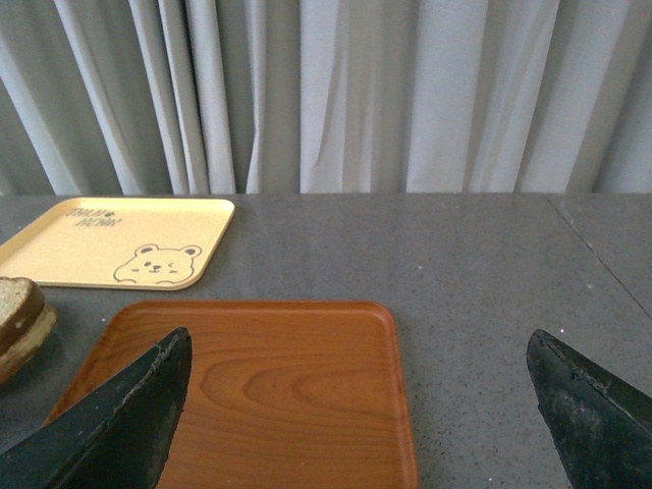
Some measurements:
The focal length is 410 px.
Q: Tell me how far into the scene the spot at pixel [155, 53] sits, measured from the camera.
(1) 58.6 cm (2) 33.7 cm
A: 1
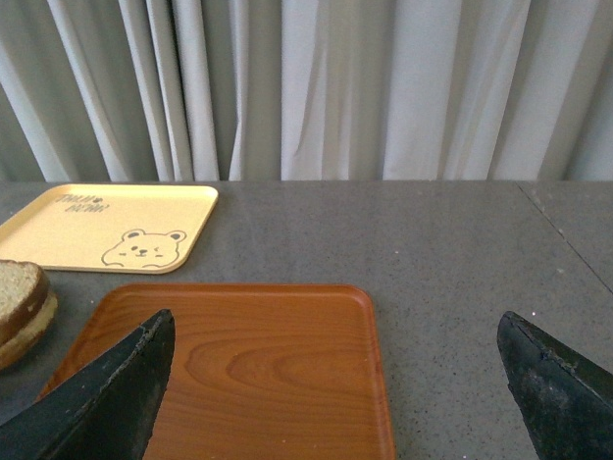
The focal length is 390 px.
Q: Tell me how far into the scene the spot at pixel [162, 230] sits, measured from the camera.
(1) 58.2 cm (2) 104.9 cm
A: 1
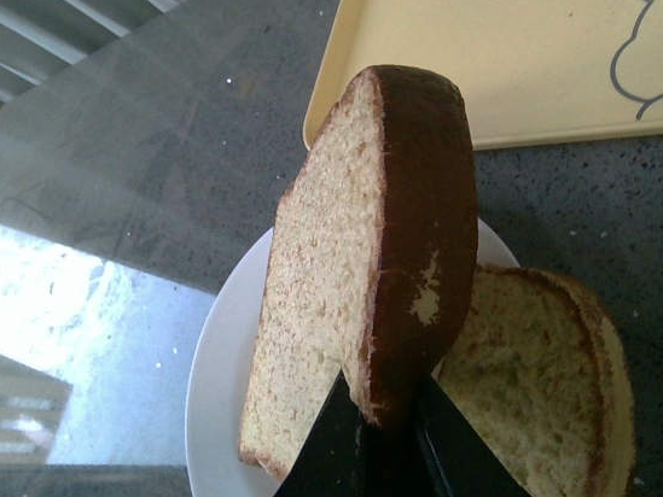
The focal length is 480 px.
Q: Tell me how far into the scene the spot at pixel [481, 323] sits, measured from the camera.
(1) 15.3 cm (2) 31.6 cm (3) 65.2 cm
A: 1
